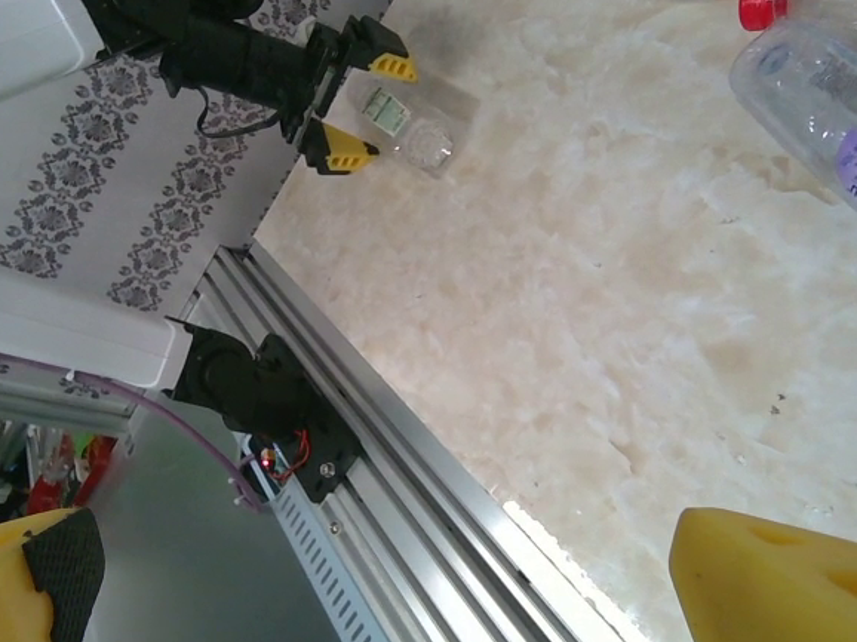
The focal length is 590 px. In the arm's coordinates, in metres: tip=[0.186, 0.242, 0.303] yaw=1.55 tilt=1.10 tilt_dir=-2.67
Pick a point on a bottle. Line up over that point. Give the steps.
Bottle: pixel (792, 77)
Spot straight below the gripper: (781, 574)
Gap right in the picture ≈ 0.081 m
Gap up in the picture ≈ 0.264 m
Picture right, in the arm's axes = (cos(yaw), sin(yaw)) = (cos(1.55), sin(1.55)) = (0.021, 1.000)
Picture up, in the arm's axes = (-sin(yaw), cos(yaw)) = (-1.000, 0.021)
Move = gap right × picture right + gap up × picture up = 0.081 × (0.021, 1.000) + 0.264 × (-1.000, 0.021) = (-0.262, 0.087) m
Target = tip + move = (0.186, 0.242) + (-0.262, 0.087) = (-0.076, 0.329) m
Length of the move = √((-0.262)² + 0.087²) = 0.276 m
Lined up already (within 0.02 m)? 0.276 ≥ 0.02, so no
